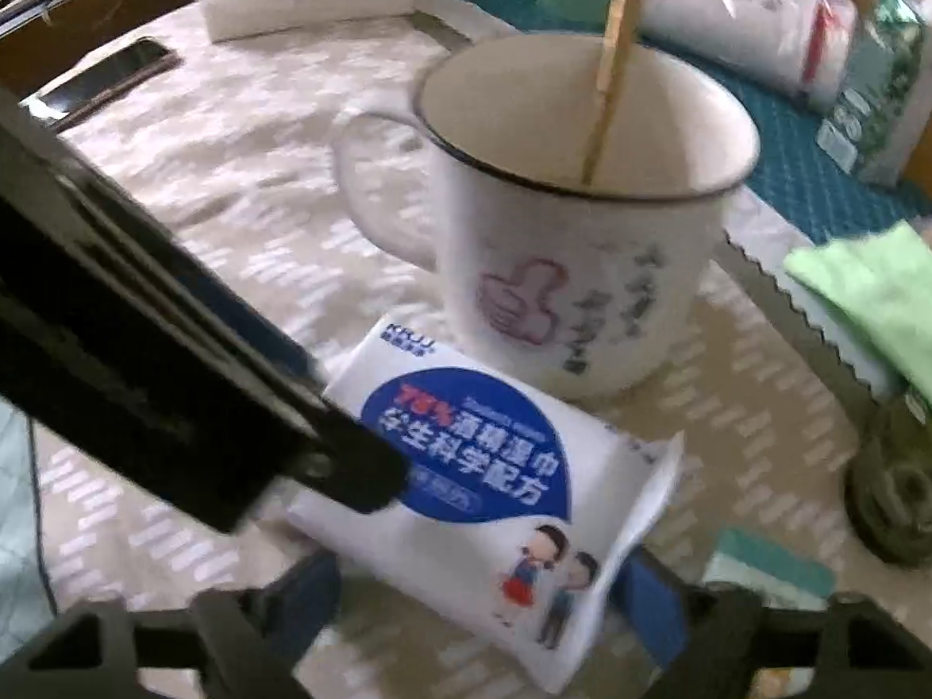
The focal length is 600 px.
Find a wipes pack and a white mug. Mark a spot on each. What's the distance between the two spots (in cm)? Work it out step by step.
Wipes pack: at (522, 508), depth ≈ 14.7 cm
White mug: at (567, 286), depth ≈ 13.6 cm
Gap across the image ≈ 5.4 cm
Depth gap = 14.7 − 13.6 = 1.1 cm
Total distance = √(gap across the image² + depth gap²) = √(5.4² + 1.1²) = 5.5 cm
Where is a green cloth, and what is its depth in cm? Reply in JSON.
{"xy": [888, 282], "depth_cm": 19.3}
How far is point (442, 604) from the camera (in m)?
0.143
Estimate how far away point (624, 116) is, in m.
0.159
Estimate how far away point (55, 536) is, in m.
0.157
